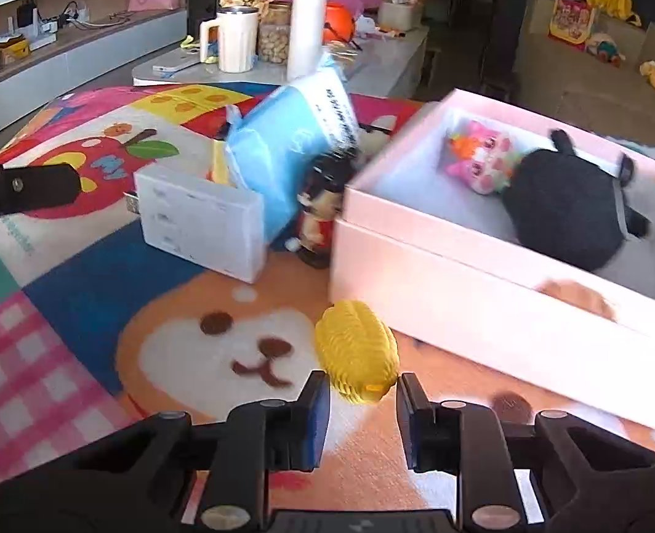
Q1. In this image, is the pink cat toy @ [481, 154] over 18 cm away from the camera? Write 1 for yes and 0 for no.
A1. 1

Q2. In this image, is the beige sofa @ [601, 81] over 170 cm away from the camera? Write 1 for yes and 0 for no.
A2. 0

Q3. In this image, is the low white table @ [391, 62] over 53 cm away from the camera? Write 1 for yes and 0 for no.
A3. 1

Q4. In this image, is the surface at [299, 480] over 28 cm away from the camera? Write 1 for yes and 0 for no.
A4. 0

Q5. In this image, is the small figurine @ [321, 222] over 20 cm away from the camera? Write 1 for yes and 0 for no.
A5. 1

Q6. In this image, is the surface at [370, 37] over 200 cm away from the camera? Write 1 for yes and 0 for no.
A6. 0

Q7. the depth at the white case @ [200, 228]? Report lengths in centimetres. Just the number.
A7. 23.7

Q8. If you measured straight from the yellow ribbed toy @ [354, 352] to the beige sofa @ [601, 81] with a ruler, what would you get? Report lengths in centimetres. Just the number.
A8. 154.6

